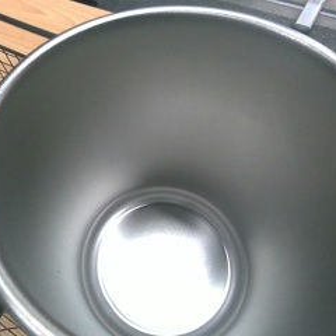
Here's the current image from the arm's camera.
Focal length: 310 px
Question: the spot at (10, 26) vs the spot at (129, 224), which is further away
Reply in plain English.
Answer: Out of the spot at (10, 26) and the spot at (129, 224), the one further from the camera is the spot at (10, 26).

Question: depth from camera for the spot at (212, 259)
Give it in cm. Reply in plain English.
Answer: In camera coordinates, the spot at (212, 259) has a depth of 12.8 centimetres.

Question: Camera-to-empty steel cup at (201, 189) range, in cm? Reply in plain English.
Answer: Looking through the camera, the empty steel cup at (201, 189) is about 13.4 centimetres away.

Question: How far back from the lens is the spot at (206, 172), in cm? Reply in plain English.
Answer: In camera coordinates, the spot at (206, 172) has a depth of 12.6 centimetres.

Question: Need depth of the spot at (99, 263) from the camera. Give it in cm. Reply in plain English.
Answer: Looking through the camera, the spot at (99, 263) is about 12.2 centimetres away.

